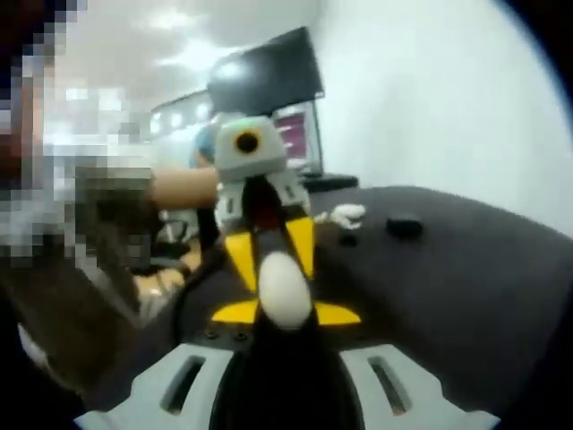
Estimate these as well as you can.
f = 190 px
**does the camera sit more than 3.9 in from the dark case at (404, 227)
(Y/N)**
Y.

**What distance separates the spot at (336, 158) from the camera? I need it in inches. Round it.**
71 in.

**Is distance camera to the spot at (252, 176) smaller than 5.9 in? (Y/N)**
N.

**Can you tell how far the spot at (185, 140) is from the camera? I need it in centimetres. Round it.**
258 cm.

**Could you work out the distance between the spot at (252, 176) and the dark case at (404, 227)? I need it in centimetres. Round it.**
22 cm.

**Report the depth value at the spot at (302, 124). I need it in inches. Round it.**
29 in.

